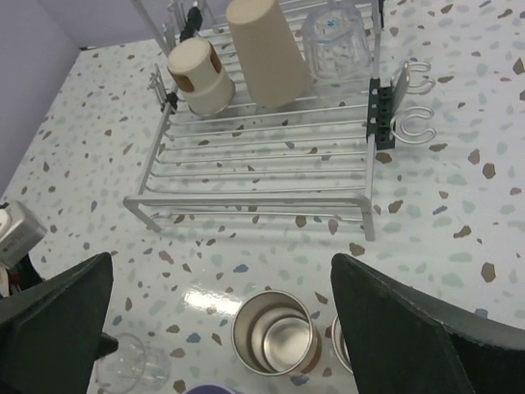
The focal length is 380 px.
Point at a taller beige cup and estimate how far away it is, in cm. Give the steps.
Location: (275, 71)
Edge pixels: (239, 56), (293, 38)
Apparent size = √((293 - 239)² + (56 - 38)²) = 57 px
Physical size ≈ 6.9 cm
Depth = focal length × physical size / apparent size = 380 × 6.9 / 57 = 46.0 cm
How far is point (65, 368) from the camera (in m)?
0.108
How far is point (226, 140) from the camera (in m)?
0.587
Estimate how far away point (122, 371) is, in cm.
47.7
